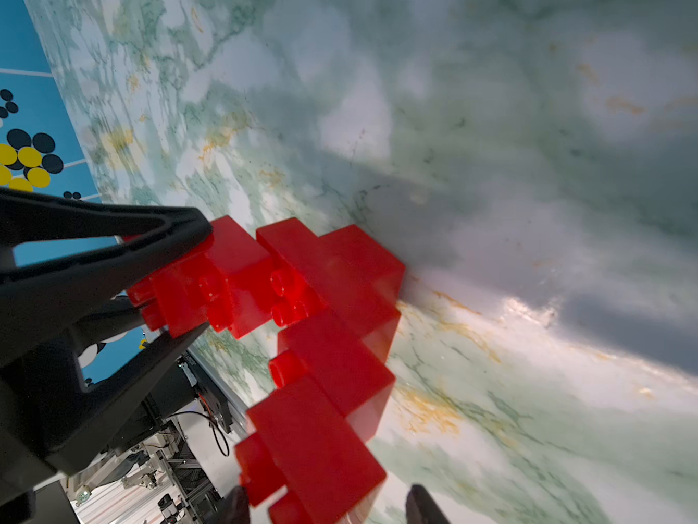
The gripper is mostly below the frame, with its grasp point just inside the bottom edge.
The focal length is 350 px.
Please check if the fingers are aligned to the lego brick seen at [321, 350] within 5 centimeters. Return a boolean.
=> True
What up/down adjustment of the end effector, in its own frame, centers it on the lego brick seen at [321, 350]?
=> In gripper coordinates, the vertical correction needed to align with the lego brick seen at [321, 350] is 3.4 centimeters up.
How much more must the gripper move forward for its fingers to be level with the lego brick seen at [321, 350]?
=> The along-axis distance from the fingertips to the lego brick seen at [321, 350] works out to 2.1 centimeters.
